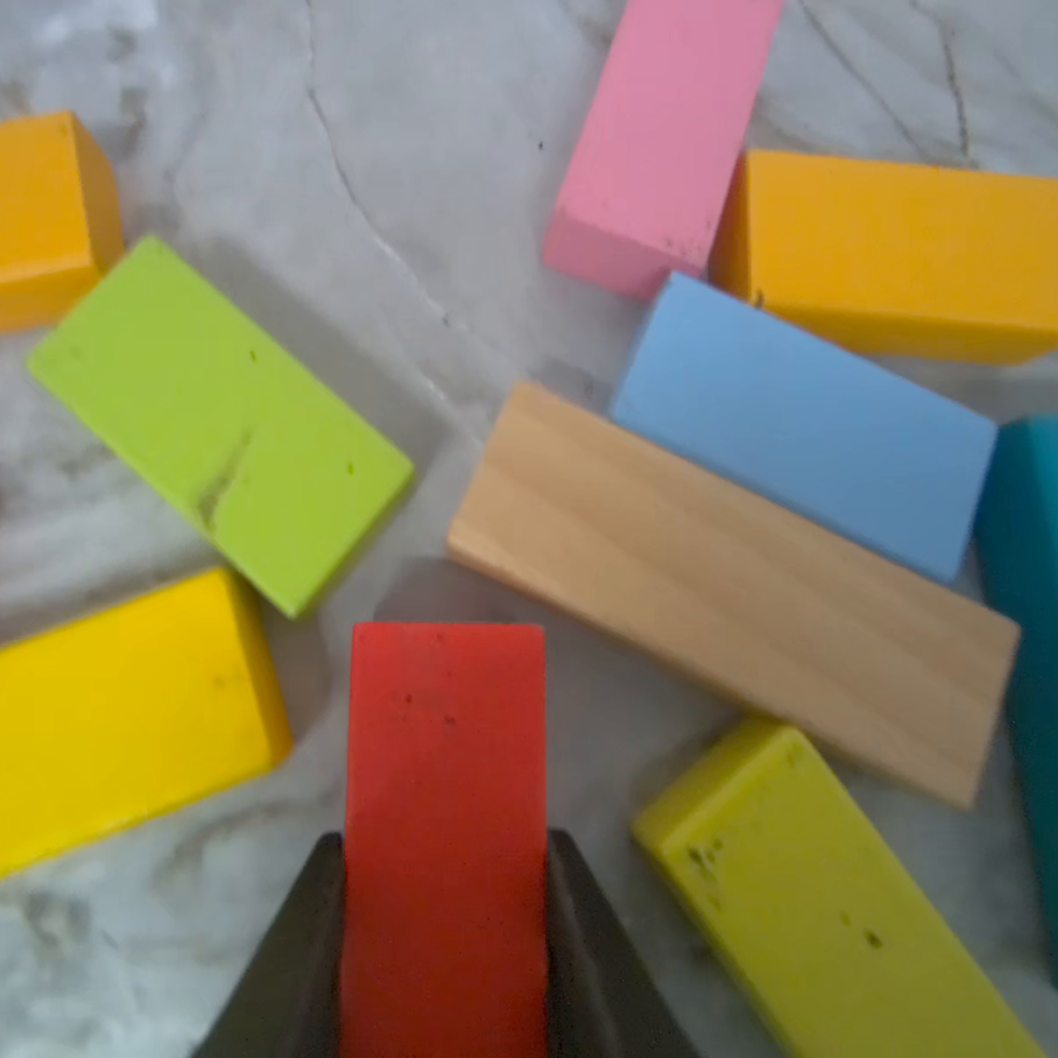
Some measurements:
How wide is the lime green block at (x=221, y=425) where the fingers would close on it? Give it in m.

0.029 m

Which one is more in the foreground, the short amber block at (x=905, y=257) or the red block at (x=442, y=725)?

the red block

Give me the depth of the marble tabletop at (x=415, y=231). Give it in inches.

4.6 in

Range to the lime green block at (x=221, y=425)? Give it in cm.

9.5 cm

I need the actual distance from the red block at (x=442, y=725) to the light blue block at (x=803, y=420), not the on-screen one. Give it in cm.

7.5 cm

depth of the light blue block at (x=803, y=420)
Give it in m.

0.098 m

